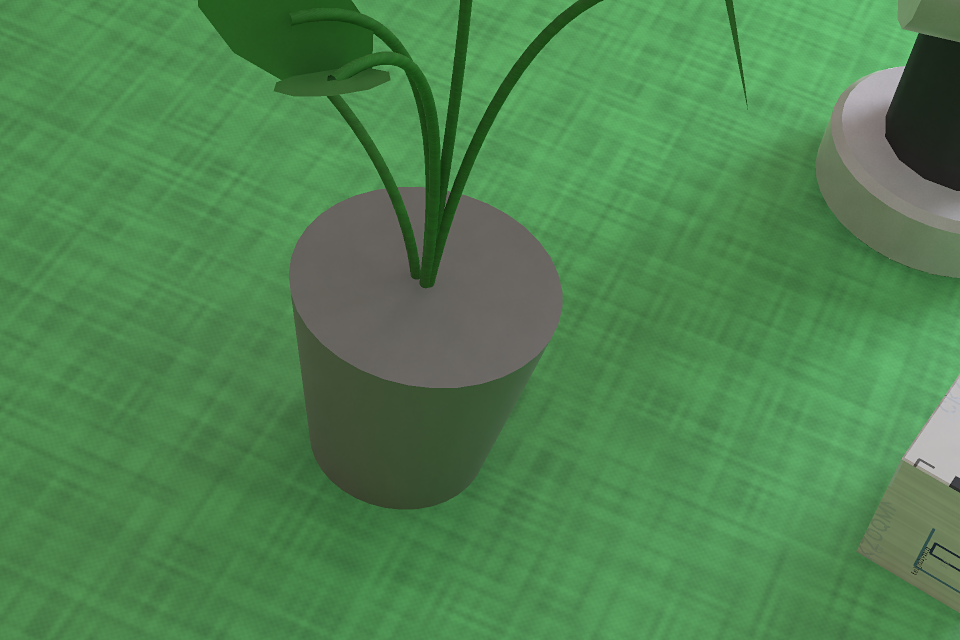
**Tell which is farther away: the spot at pixel (753, 57) or the spot at pixel (540, 374).**
spot at pixel (753, 57)

**Order the spot at pixel (274, 188) and the spot at pixel (914, 484) by distance to the camera: which is closest?**
spot at pixel (914, 484)

**Tell me if the spot at pixel (327, 318) is nearer to the camera than 10 inches. Reply YES or NO.**
NO

